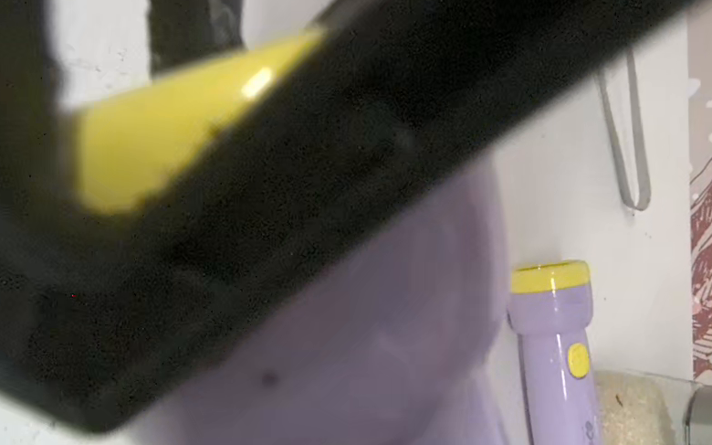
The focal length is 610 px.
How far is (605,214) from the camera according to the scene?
0.421 m

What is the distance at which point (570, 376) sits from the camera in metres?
0.307

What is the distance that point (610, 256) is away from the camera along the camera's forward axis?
420mm

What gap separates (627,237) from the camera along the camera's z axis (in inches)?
17.21

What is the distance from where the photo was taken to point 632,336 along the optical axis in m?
0.427

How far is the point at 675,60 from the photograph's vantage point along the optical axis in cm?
52.5

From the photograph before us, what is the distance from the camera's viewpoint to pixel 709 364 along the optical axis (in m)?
0.514

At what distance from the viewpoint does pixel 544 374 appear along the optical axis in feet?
1.021
